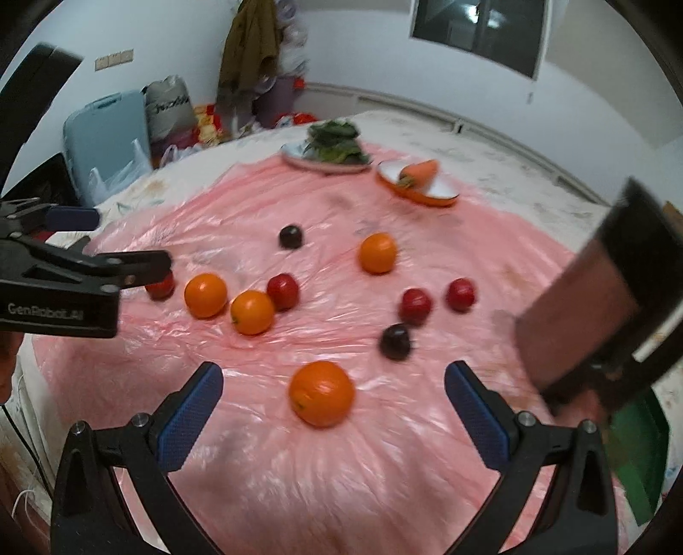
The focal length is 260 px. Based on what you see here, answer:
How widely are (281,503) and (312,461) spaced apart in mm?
35

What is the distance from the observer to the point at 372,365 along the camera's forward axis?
0.196 metres

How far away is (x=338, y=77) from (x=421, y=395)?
2221mm

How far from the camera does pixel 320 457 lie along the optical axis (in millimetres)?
138

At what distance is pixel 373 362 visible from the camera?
19.9cm

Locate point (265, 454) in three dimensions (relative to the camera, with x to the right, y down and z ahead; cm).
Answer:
(-4.3, 10.4, 13.3)

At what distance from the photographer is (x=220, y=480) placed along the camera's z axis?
0.375 ft

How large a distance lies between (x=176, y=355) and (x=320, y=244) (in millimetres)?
193

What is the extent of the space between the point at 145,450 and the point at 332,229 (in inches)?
11.77

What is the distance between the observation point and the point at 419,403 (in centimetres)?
17.4

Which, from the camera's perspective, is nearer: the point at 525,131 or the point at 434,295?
the point at 434,295

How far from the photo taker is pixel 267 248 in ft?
0.927

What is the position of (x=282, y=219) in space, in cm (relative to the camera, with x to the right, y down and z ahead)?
(-6.5, -8.2, 31.5)

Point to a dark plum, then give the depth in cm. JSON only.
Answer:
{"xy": [395, 340], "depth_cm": 20.0}

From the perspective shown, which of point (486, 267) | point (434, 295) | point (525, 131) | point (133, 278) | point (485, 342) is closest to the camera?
point (133, 278)

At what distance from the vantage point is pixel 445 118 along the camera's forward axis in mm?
1463

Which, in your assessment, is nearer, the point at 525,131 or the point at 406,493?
the point at 406,493

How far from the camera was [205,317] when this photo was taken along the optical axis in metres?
0.209
